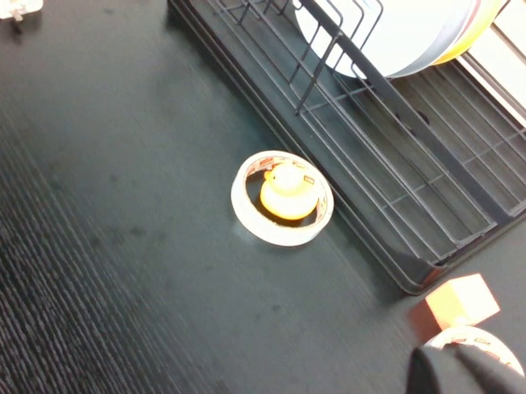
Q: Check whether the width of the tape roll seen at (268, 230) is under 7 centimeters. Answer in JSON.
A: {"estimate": false}
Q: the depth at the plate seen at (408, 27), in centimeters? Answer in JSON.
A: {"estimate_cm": 58.1}
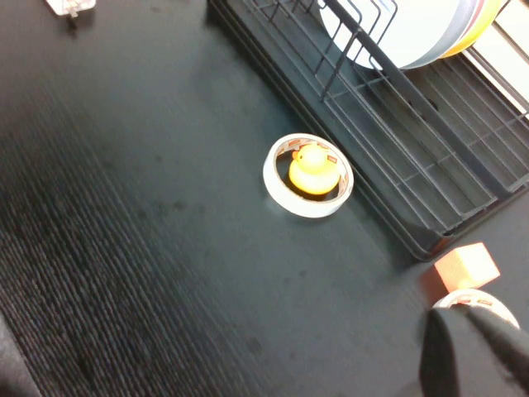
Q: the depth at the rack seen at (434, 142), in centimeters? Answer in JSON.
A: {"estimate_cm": 60.2}
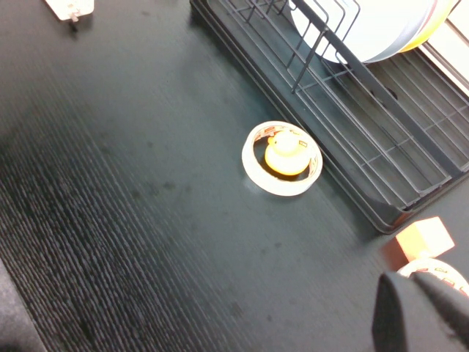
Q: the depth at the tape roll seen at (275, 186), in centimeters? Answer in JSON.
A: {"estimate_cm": 49.0}
